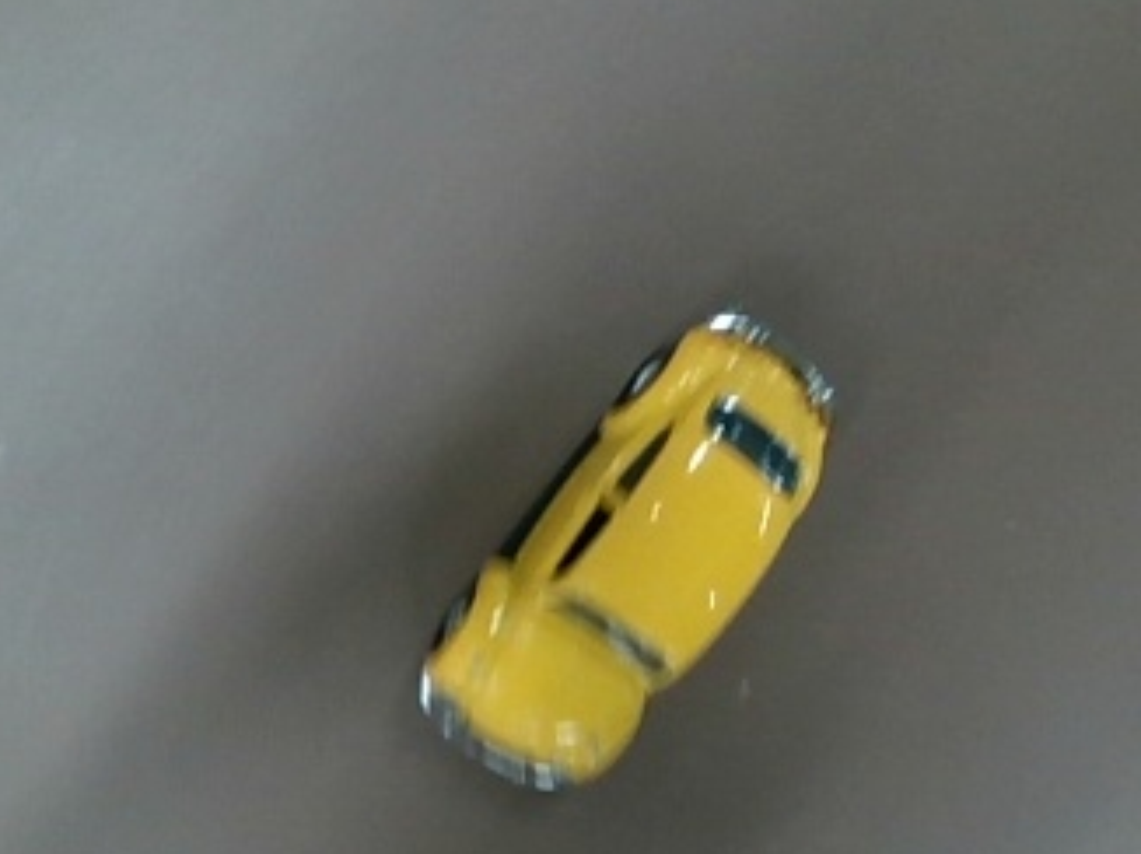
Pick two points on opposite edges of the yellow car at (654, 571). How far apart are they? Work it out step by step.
True span ~ 4.9 cm
Edge pixels: (548, 488), (721, 624)
Span in pixels = sqrt((721 - 548)**2 + (624 - 488)**2) = 220 px
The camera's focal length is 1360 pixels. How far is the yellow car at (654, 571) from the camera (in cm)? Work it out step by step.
Distance = focal length * true span / span in pixels = 1360 * 4.9 / 220 = 30.3 cm
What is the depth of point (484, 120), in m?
0.29
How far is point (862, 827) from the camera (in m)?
0.35
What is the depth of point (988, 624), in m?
0.34
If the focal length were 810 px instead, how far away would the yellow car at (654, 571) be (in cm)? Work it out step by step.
Distance = focal length * true span / span in pixels = 810 * 4.9 / 220 = 18.0 cm
